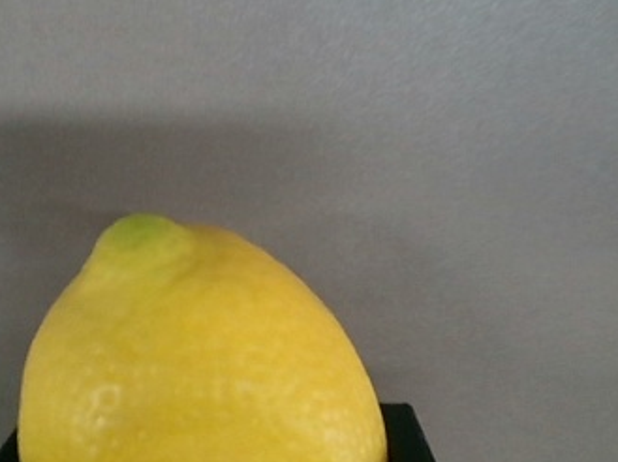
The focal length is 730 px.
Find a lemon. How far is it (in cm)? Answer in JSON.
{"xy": [203, 436], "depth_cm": 11.2}
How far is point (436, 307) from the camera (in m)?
0.184
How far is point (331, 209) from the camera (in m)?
0.180
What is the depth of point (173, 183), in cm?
17.7
